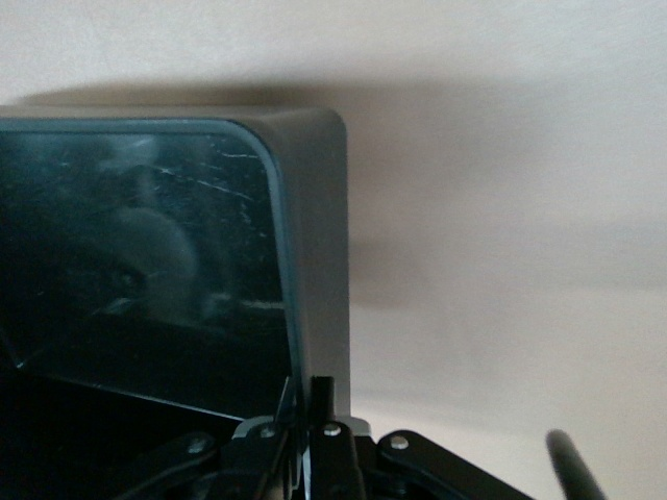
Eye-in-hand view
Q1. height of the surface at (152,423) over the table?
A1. It's 91 mm up.

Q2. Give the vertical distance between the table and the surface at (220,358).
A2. It's 64 mm up.

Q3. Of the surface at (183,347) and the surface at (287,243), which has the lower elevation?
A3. It's the surface at (183,347).

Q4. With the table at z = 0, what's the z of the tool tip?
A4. The tips are 139 mm up.

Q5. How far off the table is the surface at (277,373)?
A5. Its height is 66 mm.

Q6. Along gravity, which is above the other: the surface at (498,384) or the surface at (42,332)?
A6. It's the surface at (42,332).

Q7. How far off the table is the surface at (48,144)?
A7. Its height is 70 mm.

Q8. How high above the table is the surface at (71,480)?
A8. Its height is 138 mm.

